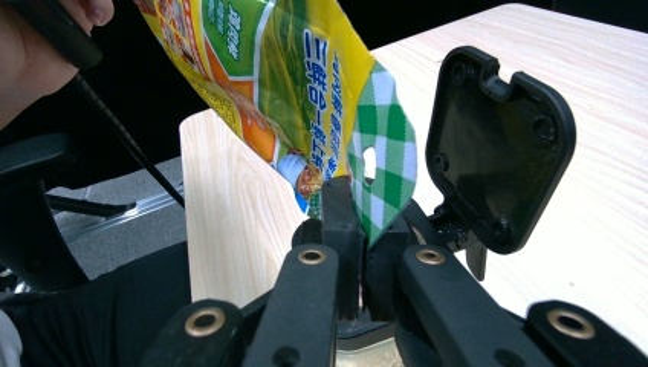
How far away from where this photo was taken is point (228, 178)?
0.373 m

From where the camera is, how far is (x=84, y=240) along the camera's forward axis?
1.256 m

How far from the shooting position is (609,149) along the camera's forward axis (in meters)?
0.294

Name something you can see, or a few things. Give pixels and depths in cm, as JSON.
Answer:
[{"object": "worktop", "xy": [602, 190], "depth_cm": 26.4}]

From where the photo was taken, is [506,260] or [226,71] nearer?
[226,71]

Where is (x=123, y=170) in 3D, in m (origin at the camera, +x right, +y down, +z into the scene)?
(-0.827, -0.052, 1.363)

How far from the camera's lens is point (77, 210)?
122.7 cm

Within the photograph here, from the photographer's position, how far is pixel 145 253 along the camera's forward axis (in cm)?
115.6

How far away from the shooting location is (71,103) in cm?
113.7

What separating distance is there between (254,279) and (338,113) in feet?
0.688

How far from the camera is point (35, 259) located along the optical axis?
0.436m

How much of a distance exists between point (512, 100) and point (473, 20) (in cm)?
52.6

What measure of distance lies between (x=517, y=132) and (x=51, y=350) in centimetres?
44.0

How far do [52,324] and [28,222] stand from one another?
0.472 feet

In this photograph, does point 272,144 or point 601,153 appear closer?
point 272,144

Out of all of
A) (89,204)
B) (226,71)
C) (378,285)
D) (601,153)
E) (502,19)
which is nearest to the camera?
(378,285)

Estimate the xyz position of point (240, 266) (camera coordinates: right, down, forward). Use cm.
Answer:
(-7.0, 7.1, 28.1)

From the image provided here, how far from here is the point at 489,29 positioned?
511mm
